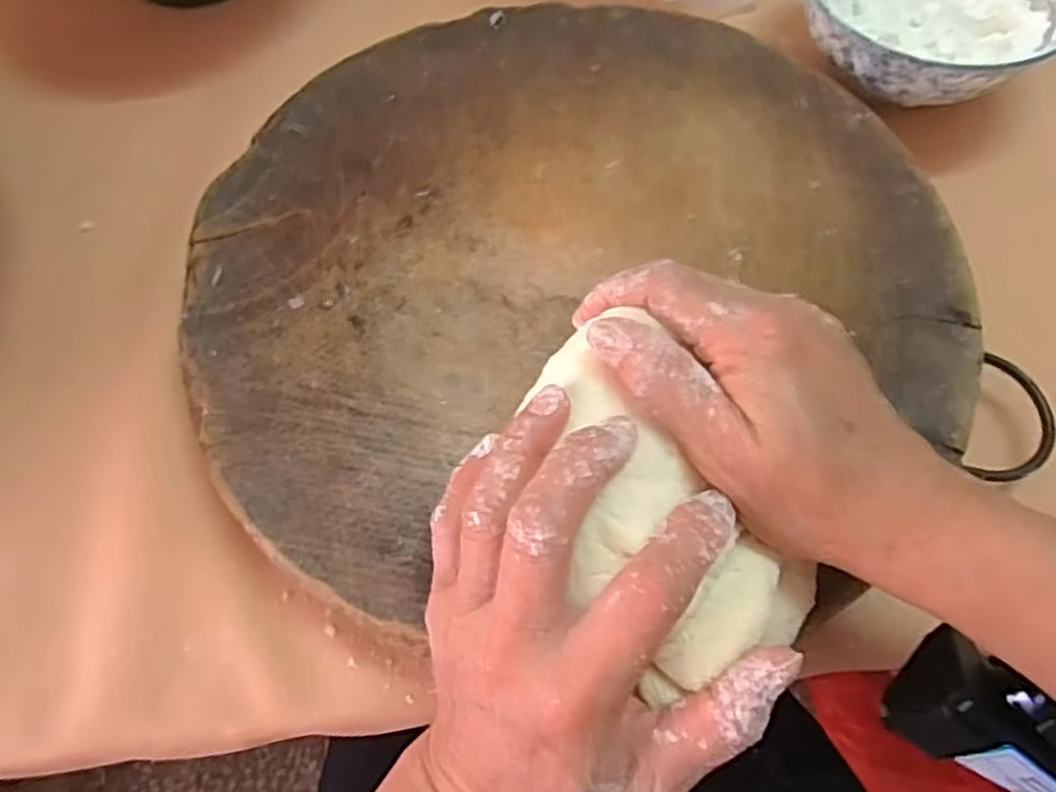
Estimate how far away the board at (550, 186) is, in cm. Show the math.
Endpoints: (203, 437), (947, 210)
Actual span ≈ 37.8 cm
Apparent span = √((947 - 203)² + (437 - 210)²) = 778 px
Focal length ≈ 730 px
Depth = focal length × actual span / apparent span = 730 × 37.8 / 778 = 35.5 cm
